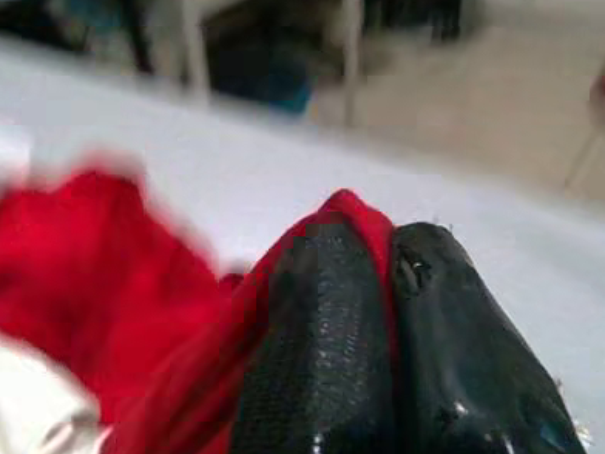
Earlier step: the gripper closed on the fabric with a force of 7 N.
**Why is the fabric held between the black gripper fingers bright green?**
It's actually red, not green

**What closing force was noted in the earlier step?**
The noted closing force was 7 N.

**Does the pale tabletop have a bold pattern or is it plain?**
It looks plain

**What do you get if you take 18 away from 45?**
27

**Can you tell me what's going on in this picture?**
Two shiny black gripper fingers are pinching a piece of red fabric above a white surface, with a blurry room behind.

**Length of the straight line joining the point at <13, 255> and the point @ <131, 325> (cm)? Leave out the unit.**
6.2

